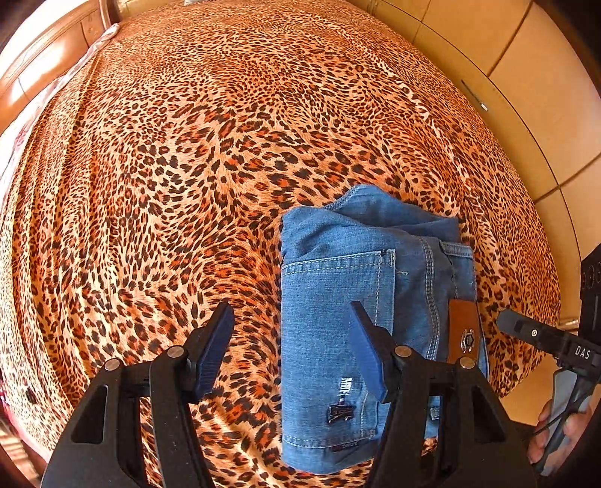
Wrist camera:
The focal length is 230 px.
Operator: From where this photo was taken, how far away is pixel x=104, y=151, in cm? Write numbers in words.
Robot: twenty-six centimetres
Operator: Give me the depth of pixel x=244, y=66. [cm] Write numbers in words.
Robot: thirty-two centimetres
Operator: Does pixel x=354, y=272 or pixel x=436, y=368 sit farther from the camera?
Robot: pixel x=354, y=272
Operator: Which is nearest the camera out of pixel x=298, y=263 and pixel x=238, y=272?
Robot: pixel x=298, y=263
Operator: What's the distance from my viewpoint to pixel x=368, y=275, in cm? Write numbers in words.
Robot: seventeen centimetres
